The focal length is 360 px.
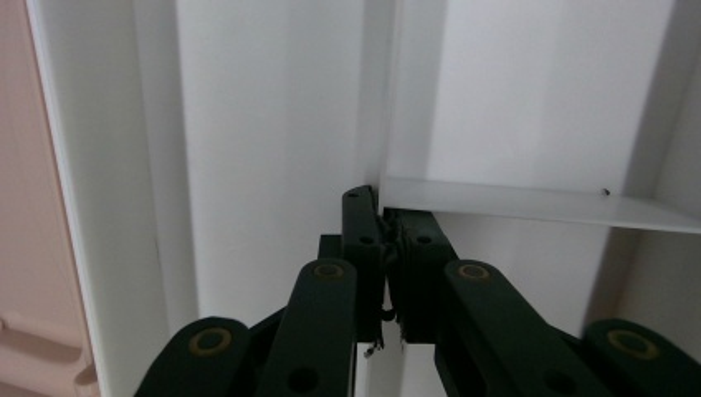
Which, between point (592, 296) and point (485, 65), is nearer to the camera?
point (485, 65)

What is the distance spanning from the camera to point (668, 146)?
0.145 metres

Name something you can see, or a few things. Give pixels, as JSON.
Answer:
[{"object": "white divider", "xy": [531, 205]}]

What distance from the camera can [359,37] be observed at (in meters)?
0.147

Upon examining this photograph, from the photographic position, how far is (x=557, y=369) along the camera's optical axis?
4.8 cm

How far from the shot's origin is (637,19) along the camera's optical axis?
0.444 ft

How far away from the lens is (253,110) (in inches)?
6.42

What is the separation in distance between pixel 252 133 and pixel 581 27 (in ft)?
0.468

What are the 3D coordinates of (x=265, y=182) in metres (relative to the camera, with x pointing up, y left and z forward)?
(0.008, 0.041, 0.172)

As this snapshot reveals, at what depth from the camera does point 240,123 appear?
0.166 meters

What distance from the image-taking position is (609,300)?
0.163 meters

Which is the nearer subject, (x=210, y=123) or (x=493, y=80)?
(x=493, y=80)

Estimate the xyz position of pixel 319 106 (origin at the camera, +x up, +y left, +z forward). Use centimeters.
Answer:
(4.0, 1.3, 15.8)

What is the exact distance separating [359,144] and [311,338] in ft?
0.377

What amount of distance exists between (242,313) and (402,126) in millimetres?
128

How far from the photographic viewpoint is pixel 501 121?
0.485 feet

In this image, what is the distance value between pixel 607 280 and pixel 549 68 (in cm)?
9.8
